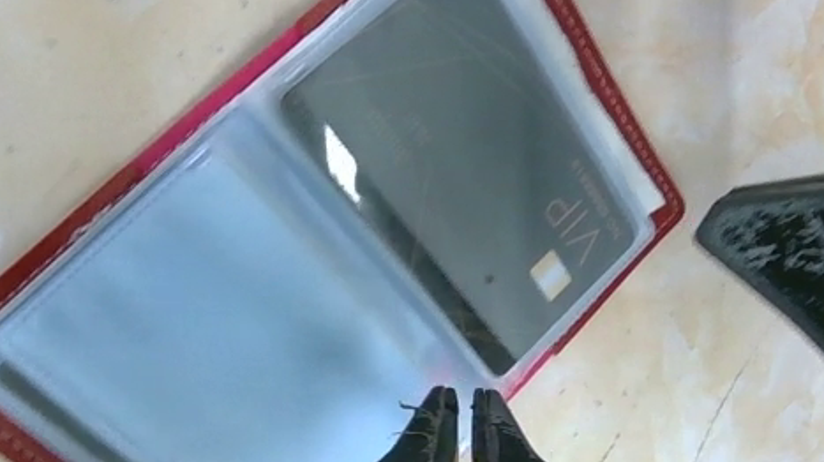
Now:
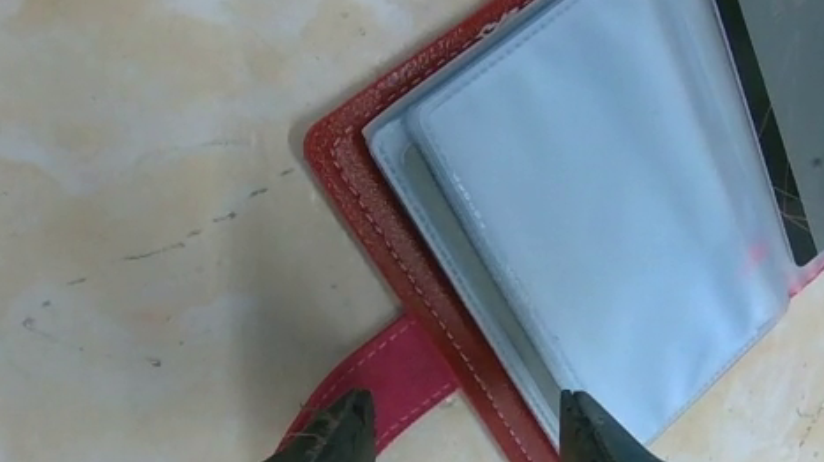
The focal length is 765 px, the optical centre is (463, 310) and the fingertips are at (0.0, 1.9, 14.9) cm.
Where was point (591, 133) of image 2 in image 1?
[205, 310]
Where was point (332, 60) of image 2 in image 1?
out of view
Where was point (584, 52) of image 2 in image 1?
[178, 239]
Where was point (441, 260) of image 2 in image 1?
[67, 456]
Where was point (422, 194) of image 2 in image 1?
[31, 403]
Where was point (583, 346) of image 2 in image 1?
out of view
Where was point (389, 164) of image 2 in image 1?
out of view
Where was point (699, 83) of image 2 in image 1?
[324, 236]
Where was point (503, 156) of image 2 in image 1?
[106, 353]
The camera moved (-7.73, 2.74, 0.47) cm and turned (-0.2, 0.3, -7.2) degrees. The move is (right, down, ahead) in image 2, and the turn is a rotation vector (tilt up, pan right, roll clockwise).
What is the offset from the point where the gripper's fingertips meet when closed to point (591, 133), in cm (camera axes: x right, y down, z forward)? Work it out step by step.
Match in image 1: (205, 310)
Lens distortion: small
Corrected for the turn = (205, 310) rotated by (0.2, -0.3, 7.2) degrees = (203, 275)
Disparity in x = 203 − 591 = -388 px
Pixels from centre = 203 − 463 = -260 px
Depth = (focal length × move right − pixels from centre × move ahead) / disparity = (765 × (-7.73) − (-260) × 0.47) / (-388) = (-5913.45 − (-122.2)) / (-388) = -5791.25 / (-388) = 14.9 cm
Right of the camera = (x − centre x) × depth / focal length = (591 − 463) × 14.9 / 765 = 2.5 cm
Down from the camera = (y − centre y) × depth / focal length = (133 − 310) × 14.9 / 765 = -3.4 cm
Offset = (right, down, depth) − fingertips = (2.5, -3.4, 14.9) − (0.0, 1.9, 14.9) = (2.5, -5.3, 0.0) cm
Between the fingers? no
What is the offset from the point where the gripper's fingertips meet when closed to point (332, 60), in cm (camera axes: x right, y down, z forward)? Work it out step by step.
Match in image 1: out of view, so can't triangulate
Depth ≈ 13.6 cm
Right of the camera = (x − centre x) × depth / focal length = (332 − 463) × 13.6 / 765 = -2.3 cm
Down from the camera = (y − centre y) × depth / focal length = (60 − 310) × 13.6 / 765 = -4.4 cm
Offset = (right, down, depth) − fingertips = (-2.3, -4.4, 13.6) − (0.0, 1.9, 14.9) = (-2.3, -6.3, -1.3) cm
Between the fingers? no
